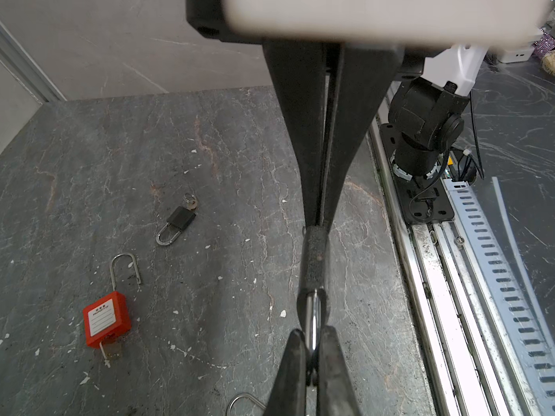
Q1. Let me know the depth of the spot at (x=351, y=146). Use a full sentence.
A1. The spot at (x=351, y=146) is at a depth of 97 mm.

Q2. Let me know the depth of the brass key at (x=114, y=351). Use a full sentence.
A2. The brass key at (x=114, y=351) is at a depth of 343 mm.

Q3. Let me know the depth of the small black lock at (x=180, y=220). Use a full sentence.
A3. The small black lock at (x=180, y=220) is at a depth of 418 mm.

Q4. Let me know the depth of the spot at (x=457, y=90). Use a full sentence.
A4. The spot at (x=457, y=90) is at a depth of 271 mm.

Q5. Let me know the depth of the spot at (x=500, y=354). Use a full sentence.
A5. The spot at (x=500, y=354) is at a depth of 262 mm.

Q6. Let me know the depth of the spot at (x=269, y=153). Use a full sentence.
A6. The spot at (x=269, y=153) is at a depth of 480 mm.

